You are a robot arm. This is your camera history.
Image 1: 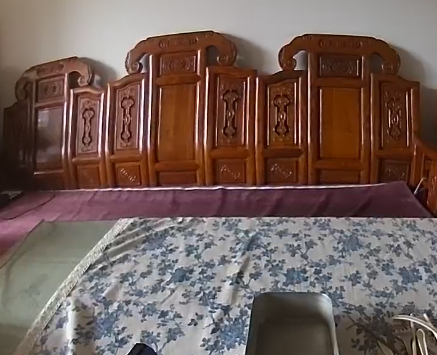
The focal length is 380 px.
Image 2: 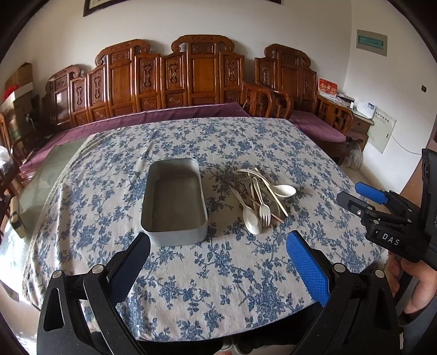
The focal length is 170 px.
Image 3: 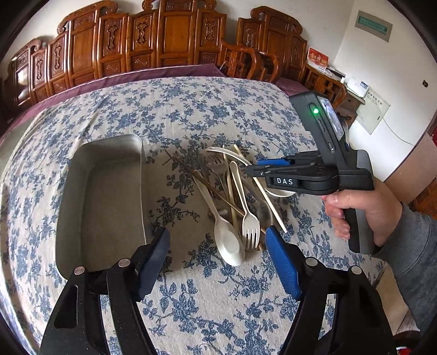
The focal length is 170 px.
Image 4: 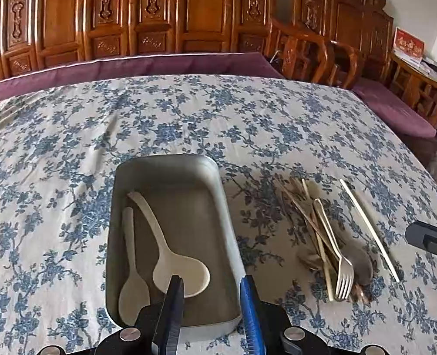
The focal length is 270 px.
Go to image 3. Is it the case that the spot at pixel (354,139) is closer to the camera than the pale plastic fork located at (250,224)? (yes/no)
no

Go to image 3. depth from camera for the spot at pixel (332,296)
The z-distance from the camera to the spot at pixel (332,296) is 0.17m.

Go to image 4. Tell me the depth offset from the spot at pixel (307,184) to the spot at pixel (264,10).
Relative to the camera, the spot at pixel (264,10) is deeper than the spot at pixel (307,184) by 0.75m.

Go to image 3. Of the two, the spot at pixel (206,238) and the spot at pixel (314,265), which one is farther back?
Comparing the spot at pixel (206,238) with the spot at pixel (314,265), the object at greater depth is the spot at pixel (206,238).

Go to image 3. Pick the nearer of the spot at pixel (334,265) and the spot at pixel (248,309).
Of the spot at pixel (334,265) and the spot at pixel (248,309), the camera is closer to the spot at pixel (248,309).

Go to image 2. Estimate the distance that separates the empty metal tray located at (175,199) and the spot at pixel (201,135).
Measured point to point, the empty metal tray located at (175,199) and the spot at pixel (201,135) are 0.34m apart.

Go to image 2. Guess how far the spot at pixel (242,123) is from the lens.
Seen from the camera, the spot at pixel (242,123) lies at a depth of 0.74m.

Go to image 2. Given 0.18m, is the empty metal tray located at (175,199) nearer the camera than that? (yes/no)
no

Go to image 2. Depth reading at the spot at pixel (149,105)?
The spot at pixel (149,105) sits 1.21m from the camera.

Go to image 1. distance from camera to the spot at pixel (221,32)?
The spot at pixel (221,32) lies at roughly 1.63m from the camera.

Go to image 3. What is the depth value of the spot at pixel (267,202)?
The camera is separated from the spot at pixel (267,202) by 0.24m.

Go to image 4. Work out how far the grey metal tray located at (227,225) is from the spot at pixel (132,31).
The direct distance between the grey metal tray located at (227,225) and the spot at pixel (132,31) works out to 1.18m.

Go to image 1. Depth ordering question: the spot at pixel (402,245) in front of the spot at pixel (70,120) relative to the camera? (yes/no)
yes

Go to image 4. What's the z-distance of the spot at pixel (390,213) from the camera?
The spot at pixel (390,213) lies at roughly 0.38m from the camera.

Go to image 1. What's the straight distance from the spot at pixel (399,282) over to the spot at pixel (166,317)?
The estimated distance from the spot at pixel (166,317) to the spot at pixel (399,282) is 0.44m.

